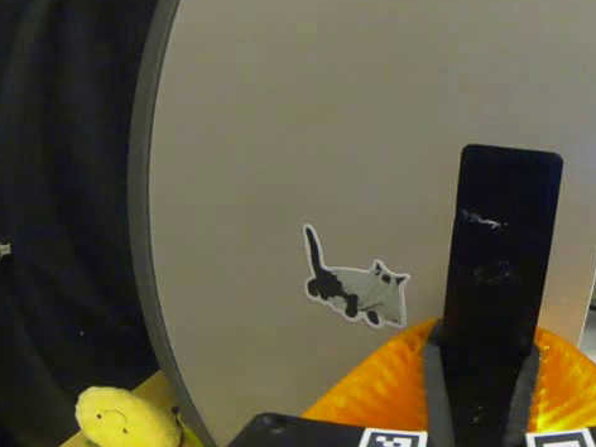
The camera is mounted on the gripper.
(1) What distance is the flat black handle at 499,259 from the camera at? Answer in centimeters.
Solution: approximately 11.2 centimeters
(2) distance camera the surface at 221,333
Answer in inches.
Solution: approximately 8.4 inches
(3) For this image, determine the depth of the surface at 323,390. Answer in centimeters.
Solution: approximately 20.4 centimeters
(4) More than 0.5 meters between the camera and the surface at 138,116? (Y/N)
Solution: N
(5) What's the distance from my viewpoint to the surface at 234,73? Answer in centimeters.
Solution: approximately 17.1 centimeters
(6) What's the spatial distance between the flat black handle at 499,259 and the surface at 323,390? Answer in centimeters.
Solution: approximately 13.8 centimeters
